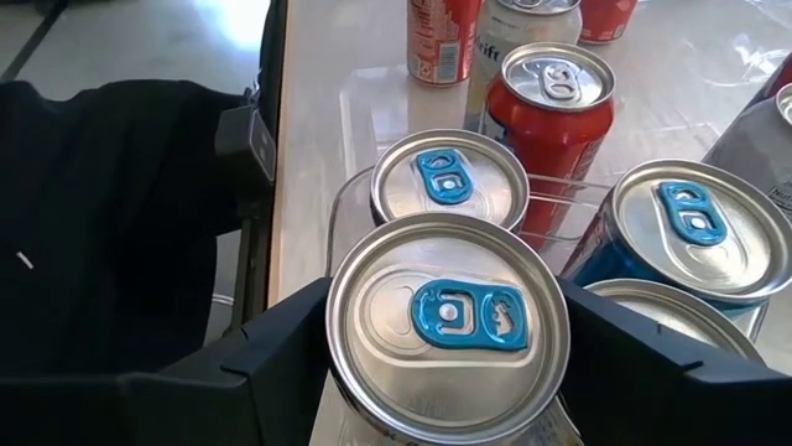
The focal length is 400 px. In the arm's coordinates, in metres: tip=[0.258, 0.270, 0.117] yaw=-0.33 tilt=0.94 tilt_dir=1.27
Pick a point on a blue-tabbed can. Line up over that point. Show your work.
Blue-tabbed can: at (447, 315)
Going straight down, the gripper lands at: (442, 291)
Offset right in the picture ≈ 0.000 m
Offset up in the picture ≈ -0.015 m
Picture right, in the arm's axes = (cos(yaw), sin(yaw)) = (cos(-0.33), sin(-0.33)) = (0.946, -0.324)
Picture up, in the arm's axes = (-sin(yaw), cos(yaw)) = (0.324, 0.946)
Move = offset right × picture right + offset up × picture up = 0.000 × (0.946, -0.324) + (-0.015) × (0.324, 0.946) = (-0.005, -0.014) m
Target = tip + move = (0.258, 0.270) + (-0.005, -0.014) = (0.253, 0.256) m
Distance to move = √((-0.005)² + (-0.014)²) = 0.015 m
Lined up before the move (within 0.02 m)? 0.015 < 0.02, so yes
